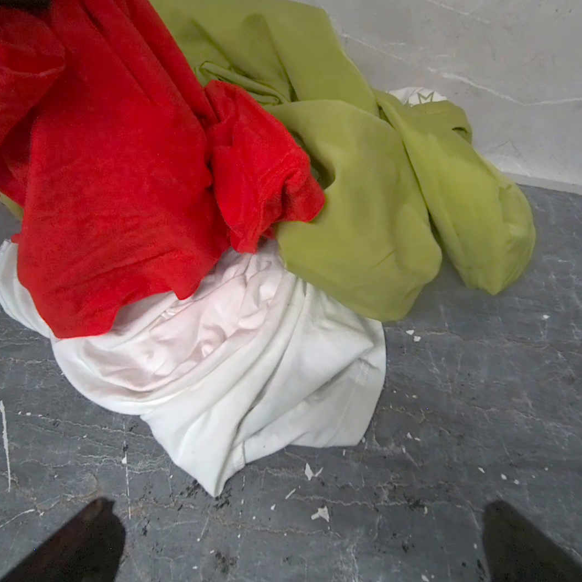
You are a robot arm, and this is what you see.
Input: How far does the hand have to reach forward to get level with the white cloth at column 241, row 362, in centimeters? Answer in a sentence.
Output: The axial distance from the jaws to the white cloth at column 241, row 362 is 13.7 cm.
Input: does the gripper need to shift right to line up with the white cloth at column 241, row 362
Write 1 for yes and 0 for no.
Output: 0
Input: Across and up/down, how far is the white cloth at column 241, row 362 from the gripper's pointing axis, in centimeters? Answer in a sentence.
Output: In the gripper's own frame, pointing the fingers straight at the white cloth at column 241, row 362 calls for a shift of 3.7 cm left and 5.4 cm down.
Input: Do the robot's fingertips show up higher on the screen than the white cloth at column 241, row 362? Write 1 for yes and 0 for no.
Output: 0.
